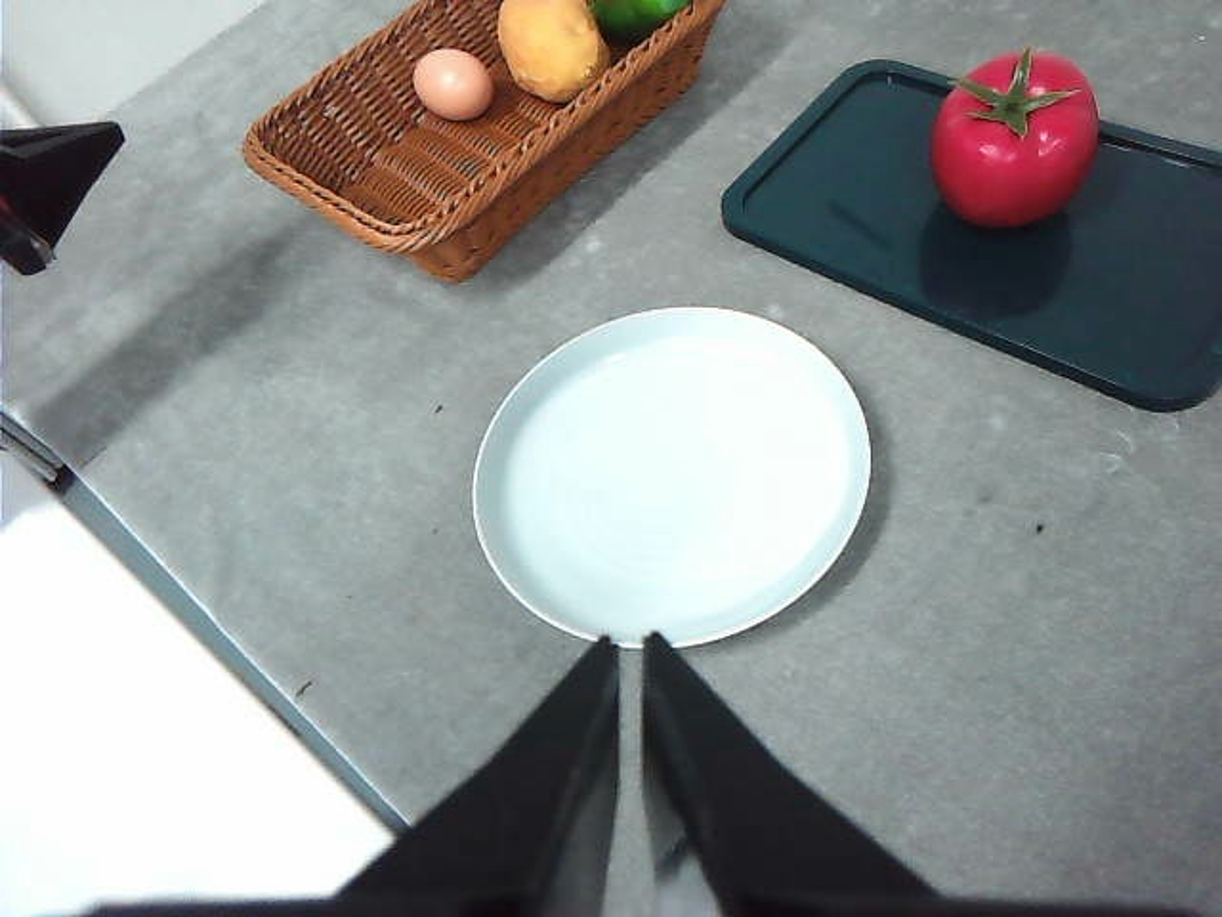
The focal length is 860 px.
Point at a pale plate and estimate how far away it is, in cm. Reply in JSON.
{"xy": [669, 474], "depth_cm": 41.0}
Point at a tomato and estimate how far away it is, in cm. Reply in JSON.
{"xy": [1016, 136], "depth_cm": 39.6}
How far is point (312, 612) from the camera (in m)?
0.415
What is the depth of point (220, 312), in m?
0.556
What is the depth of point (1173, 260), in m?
0.415
